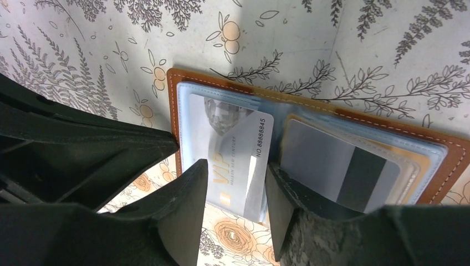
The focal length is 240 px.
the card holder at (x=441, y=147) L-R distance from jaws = right: 0.09 metres
